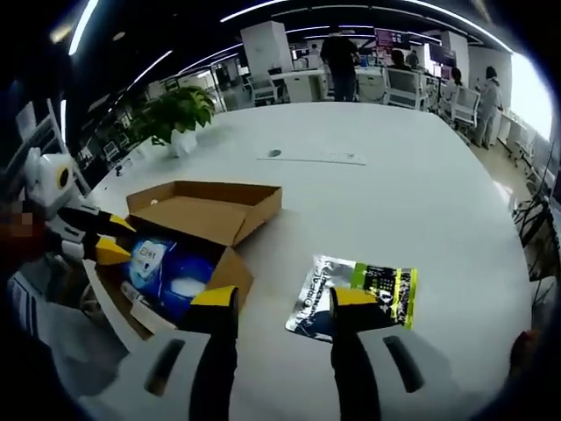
Between point (188, 167) and point (301, 349), the nearer to the camera turns out to be point (301, 349).
The picture puts point (280, 121) at a depth of 720 mm.
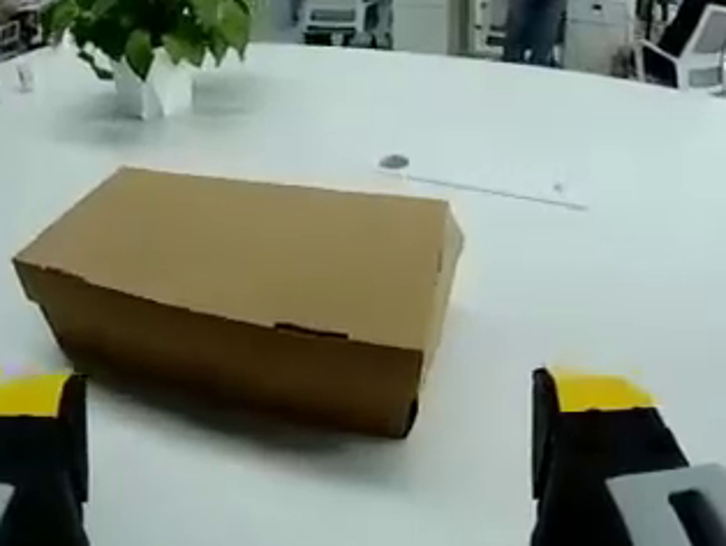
Between point (468, 79) and point (502, 21), the nearer to the camera turns out to be point (468, 79).
The picture puts point (329, 248) at a depth of 317 mm.
